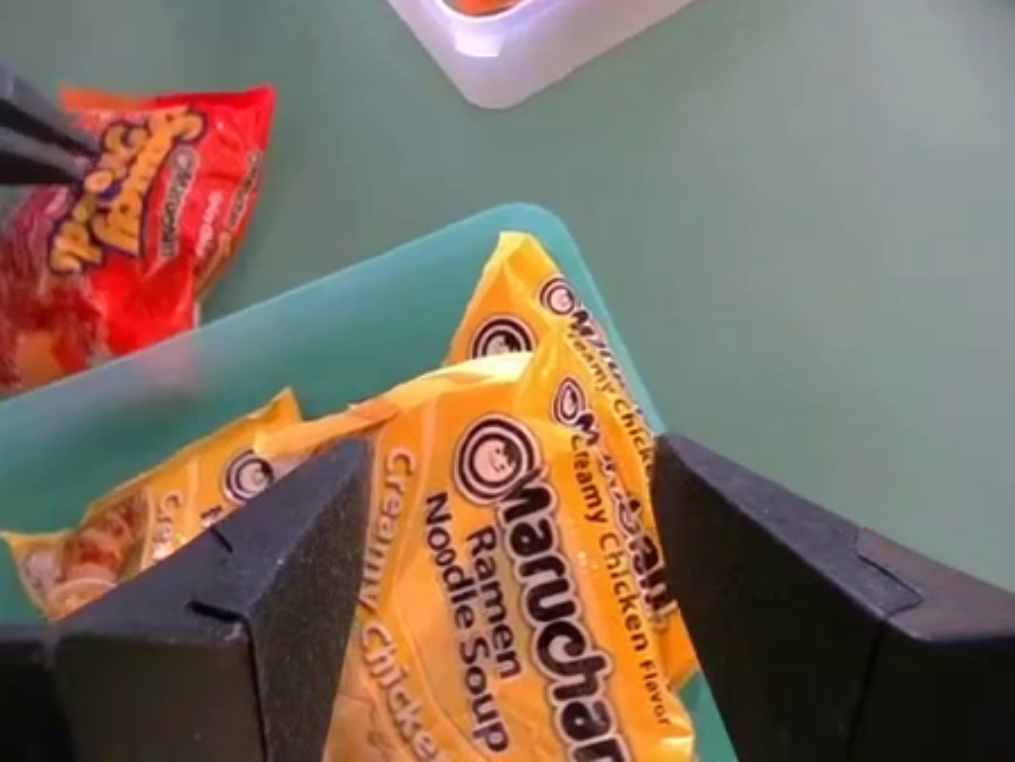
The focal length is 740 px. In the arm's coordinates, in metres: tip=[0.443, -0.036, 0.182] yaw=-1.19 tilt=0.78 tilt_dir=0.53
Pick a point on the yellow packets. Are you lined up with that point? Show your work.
Yellow packets: at (509, 516)
Where the gripper would land if lowered straight down: (548, 563)
Offset right in the picture ≈ -0.009 m
Offset up in the picture ≈ 0.012 m
Picture right, in the arm's axes = (cos(yaw), sin(yaw)) = (cos(-1.19), sin(-1.19)) = (0.372, -0.928)
Picture up, in the arm's axes = (-sin(yaw), cos(yaw)) = (0.928, 0.372)
Move = offset right × picture right + offset up × picture up = -0.009 × (0.372, -0.928) + 0.012 × (0.928, 0.372) = (0.008, 0.013) m
Goal = tip + move = (0.443, -0.036) + (0.008, 0.013) = (0.451, -0.023) m
Length of the move = √(0.008² + 0.013²) = 0.015 m
Lined up (within 0.02 m)? 0.015 < 0.02, so yes
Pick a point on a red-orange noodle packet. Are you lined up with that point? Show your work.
Red-orange noodle packet: at (114, 200)
Where the gripper would land if lowered straight down: (548, 563)
Offset right in the picture ≈ -0.173 m
Offset up in the picture ≈ 0.154 m
Picture right, in the arm's axes = (cos(yaw), sin(yaw)) = (cos(-1.19), sin(-1.19)) = (0.372, -0.928)
Picture up, in the arm's axes = (-sin(yaw), cos(yaw)) = (0.928, 0.372)
Move = offset right × picture right + offset up × picture up = -0.173 × (0.372, -0.928) + 0.154 × (0.928, 0.372) = (0.079, 0.218) m
Goal = tip + move = (0.443, -0.036) + (0.079, 0.218) = (0.522, 0.182) m
Length of the move = √(0.079² + 0.218²) = 0.232 m
Lined up (within 0.02 m)? 0.232 ≥ 0.02, so no
